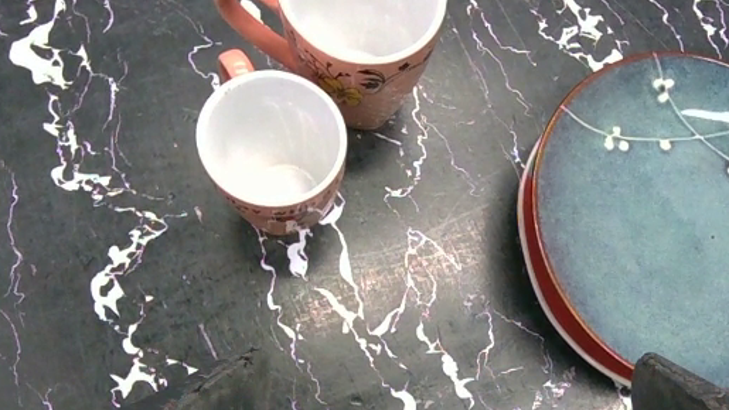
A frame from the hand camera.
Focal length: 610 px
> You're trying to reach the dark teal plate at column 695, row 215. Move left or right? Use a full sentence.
In this image, the dark teal plate at column 695, row 215 sits on the gripper's right.
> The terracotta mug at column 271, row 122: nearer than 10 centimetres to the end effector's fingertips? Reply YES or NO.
NO.
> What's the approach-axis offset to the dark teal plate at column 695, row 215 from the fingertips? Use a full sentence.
For the fingertips to be even with the dark teal plate at column 695, row 215, the arm must advance 7.8 inches.
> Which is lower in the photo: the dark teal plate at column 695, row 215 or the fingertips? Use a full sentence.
The fingertips are lower in the photo.
